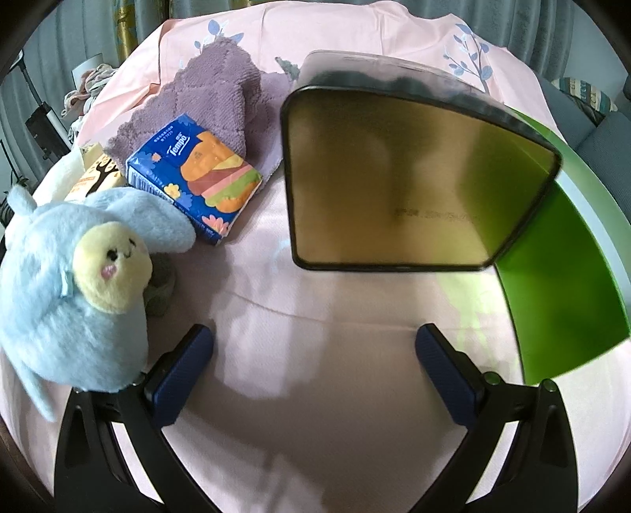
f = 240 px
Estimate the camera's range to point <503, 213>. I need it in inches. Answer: 3.7 inches or so.
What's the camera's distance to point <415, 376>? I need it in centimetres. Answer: Maybe 9.5 centimetres.
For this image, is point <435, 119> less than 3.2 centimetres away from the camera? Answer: Nope.
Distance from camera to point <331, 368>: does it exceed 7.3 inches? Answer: Nope.
